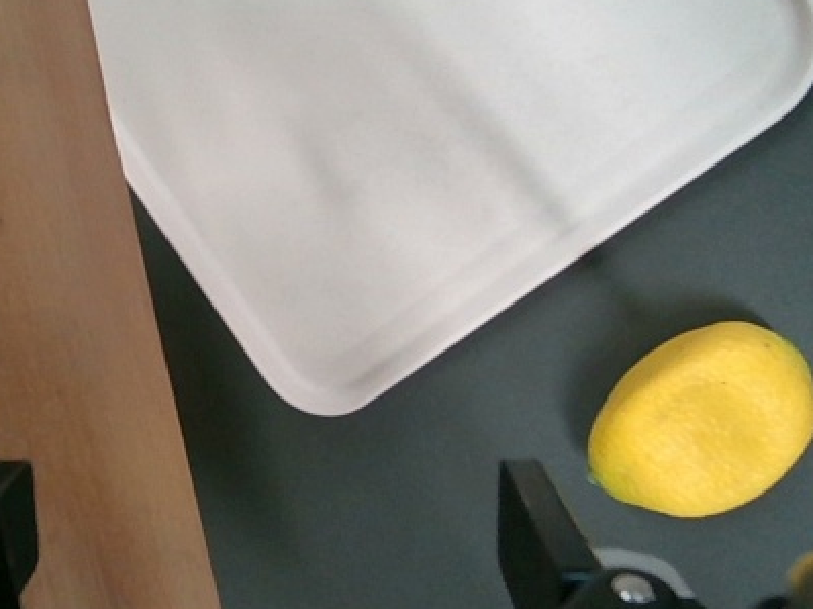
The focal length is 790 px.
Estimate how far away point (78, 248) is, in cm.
19.3
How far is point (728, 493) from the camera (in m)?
0.270
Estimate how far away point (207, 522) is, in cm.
40.6
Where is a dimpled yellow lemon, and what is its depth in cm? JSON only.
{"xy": [703, 417], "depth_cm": 27.0}
